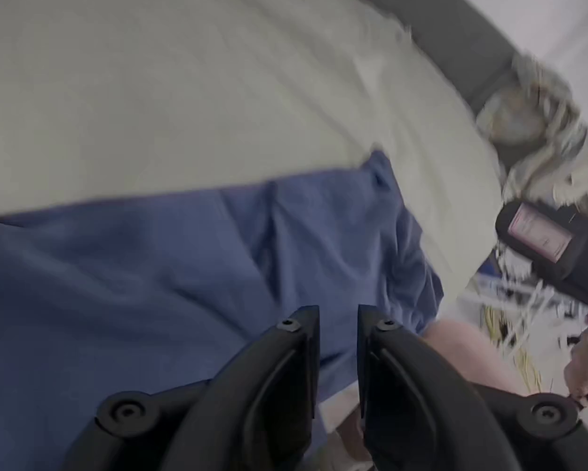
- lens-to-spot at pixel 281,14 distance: 36 centimetres
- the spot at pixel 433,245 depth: 34 centimetres
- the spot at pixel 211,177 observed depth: 21 centimetres
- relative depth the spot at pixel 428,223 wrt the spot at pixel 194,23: 10 centimetres
